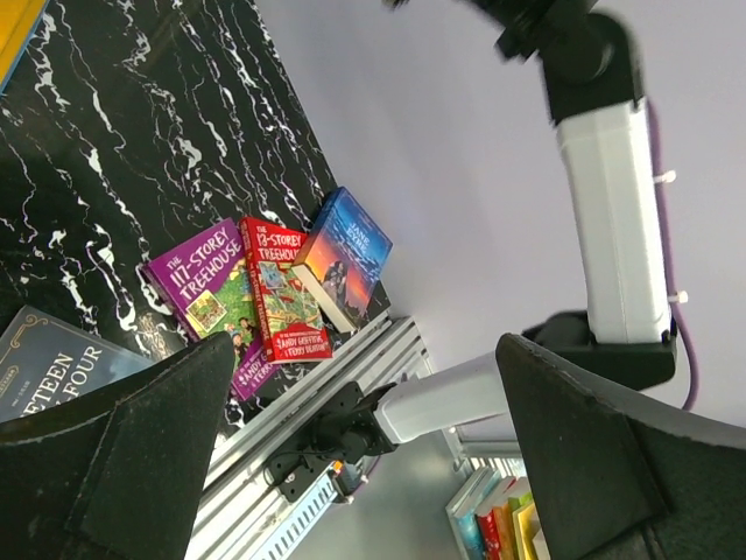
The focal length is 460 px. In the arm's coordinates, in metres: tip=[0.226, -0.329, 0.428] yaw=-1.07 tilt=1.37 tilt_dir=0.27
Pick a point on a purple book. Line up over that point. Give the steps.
Purple book: pixel (201, 279)
Where the gripper would land: (20, 419)
Error right in the picture ≈ 0.132 m
Error up in the picture ≈ 0.174 m
Picture right, in the arm's axes = (cos(yaw), sin(yaw)) = (cos(-1.07), sin(-1.07)) = (0.480, -0.877)
Picture up, in the arm's axes = (-sin(yaw), cos(yaw)) = (0.877, 0.480)
Move = error right × picture right + error up × picture up = 0.132 × (0.480, -0.877) + 0.174 × (0.877, 0.480) = (0.216, -0.032) m
Target = tip + move = (0.226, -0.329) + (0.216, -0.032) = (0.442, -0.361) m
Distance to move = √(0.216² + (-0.032)²) = 0.218 m
Lined up to begin with (within 0.02 m)? 0.218 ≥ 0.02, so no
